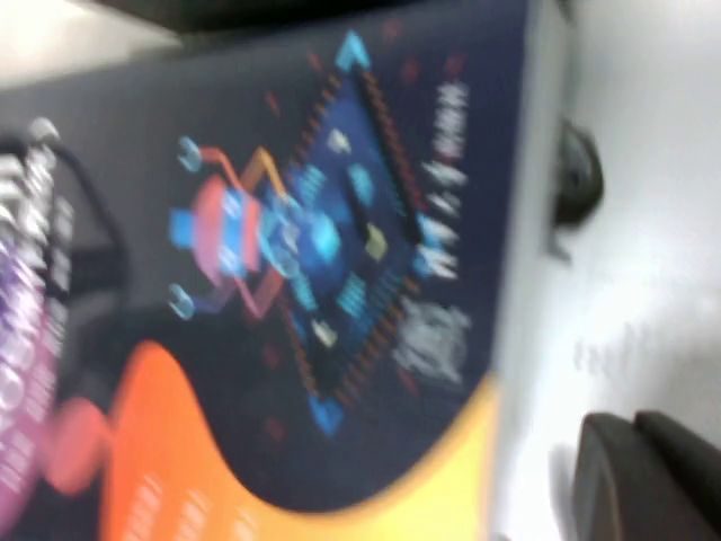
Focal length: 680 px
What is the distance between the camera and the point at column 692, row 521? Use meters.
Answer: Depth: 0.083 meters.
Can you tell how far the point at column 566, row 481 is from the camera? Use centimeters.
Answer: Maybe 17.4 centimeters.
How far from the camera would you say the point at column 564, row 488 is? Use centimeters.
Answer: 17.4 centimeters, roughly.
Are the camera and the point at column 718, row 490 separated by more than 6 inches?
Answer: No.
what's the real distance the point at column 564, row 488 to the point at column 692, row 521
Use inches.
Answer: Best guess: 3.7 inches.
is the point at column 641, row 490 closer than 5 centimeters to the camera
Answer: No.
